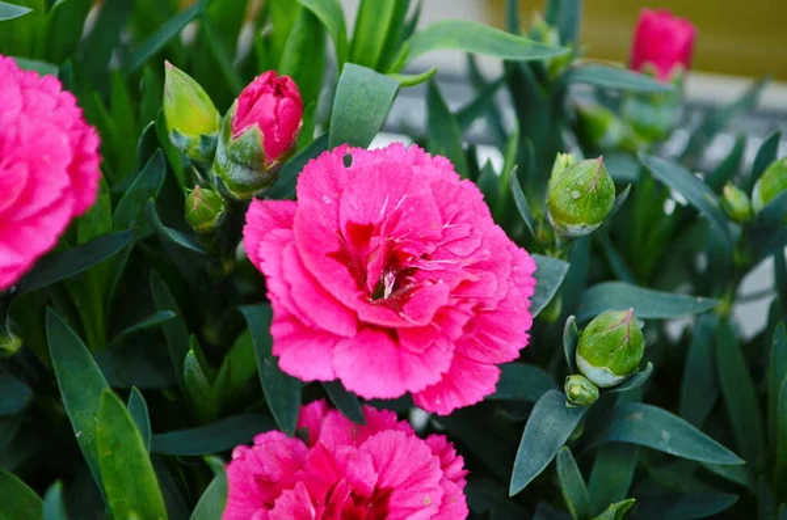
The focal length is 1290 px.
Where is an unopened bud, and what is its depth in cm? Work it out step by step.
Location: (190, 117)
Edge pixels: (168, 62), (206, 167)
Span in pixels = √((206 − 168)² + (167 − 62)²) = 112 px
Actual span ≈ 2.0 cm
Depth = focal length × actual span / span in pixels = 1290 × 2.0 / 112 = 23.0 cm
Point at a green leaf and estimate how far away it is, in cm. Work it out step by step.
Location: (76, 385)
Edge pixels: (51, 309), (100, 487)
Span in pixels = √((100 − 51)² + (487 − 309)²) = 185 px
Actual span ≈ 3.2 cm
Depth = focal length × actual span / span in pixels = 1290 × 3.2 / 185 = 22.3 cm
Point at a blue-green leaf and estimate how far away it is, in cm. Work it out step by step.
Location: (478, 42)
Edge pixels: (412, 36), (567, 50)
Span in pixels = √((567 − 412)² + (50 − 36)²) = 156 px
Actual span ≈ 3.3 cm
Depth = focal length × actual span / span in pixels = 1290 × 3.3 / 156 = 27.3 cm
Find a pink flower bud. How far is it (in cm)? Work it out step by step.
Location: (270, 113)
Edge pixels: (265, 72), (276, 160)
Span in pixels = √((276 − 265)² + (160 − 72)²) = 89 px
Actual span ≈ 1.5 cm
Depth = focal length × actual span / span in pixels = 1290 × 1.5 / 89 = 21.7 cm
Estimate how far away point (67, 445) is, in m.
0.260
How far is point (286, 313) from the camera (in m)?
0.201
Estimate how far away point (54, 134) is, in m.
0.204
